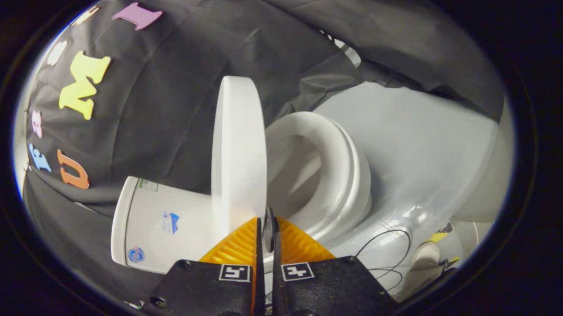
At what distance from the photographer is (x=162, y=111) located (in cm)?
71.5

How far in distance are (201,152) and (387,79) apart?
121.1 centimetres

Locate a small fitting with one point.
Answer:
[428, 254]

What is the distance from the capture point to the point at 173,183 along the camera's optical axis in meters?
1.00

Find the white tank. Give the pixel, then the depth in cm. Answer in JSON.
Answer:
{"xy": [161, 223], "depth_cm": 35.4}

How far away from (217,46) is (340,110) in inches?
31.20

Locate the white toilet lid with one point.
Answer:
(237, 154)

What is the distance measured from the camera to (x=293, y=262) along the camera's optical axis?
0.07m

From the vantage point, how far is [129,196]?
1.087 ft

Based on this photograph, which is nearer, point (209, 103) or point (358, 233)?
point (358, 233)

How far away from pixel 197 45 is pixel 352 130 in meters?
0.94

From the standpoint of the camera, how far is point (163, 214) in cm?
38.3

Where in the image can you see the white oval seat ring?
(339, 170)

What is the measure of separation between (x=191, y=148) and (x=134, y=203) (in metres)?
0.67

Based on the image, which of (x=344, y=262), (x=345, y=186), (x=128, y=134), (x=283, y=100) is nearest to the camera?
(x=344, y=262)

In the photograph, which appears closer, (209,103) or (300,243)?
(300,243)

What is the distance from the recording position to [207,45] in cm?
62.1

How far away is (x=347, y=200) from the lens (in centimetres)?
24.4

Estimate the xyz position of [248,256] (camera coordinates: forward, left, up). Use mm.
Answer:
(81, 18, -66)

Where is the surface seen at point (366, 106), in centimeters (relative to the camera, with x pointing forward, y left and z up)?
(75.7, -44.5, 29.5)

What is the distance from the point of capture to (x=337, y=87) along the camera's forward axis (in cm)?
93.6
